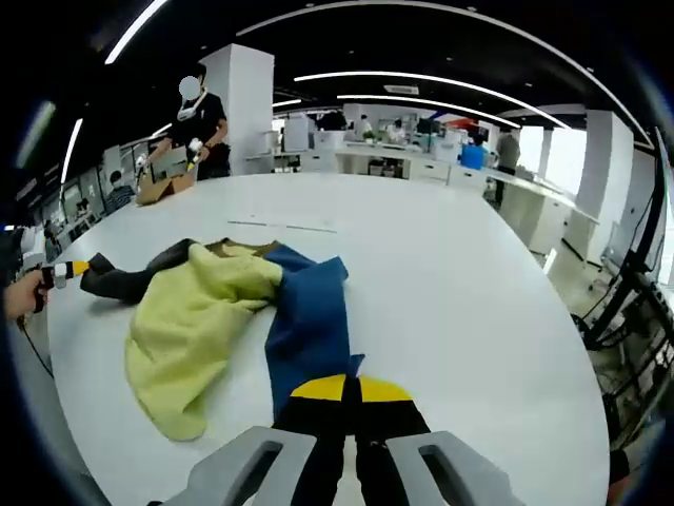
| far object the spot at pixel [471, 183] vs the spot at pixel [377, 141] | The spot at pixel [377, 141]. |
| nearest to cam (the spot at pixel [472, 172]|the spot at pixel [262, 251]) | The spot at pixel [262, 251]. |
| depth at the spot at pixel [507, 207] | 2.56 meters. |
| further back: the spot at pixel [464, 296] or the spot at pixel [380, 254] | The spot at pixel [380, 254]. |
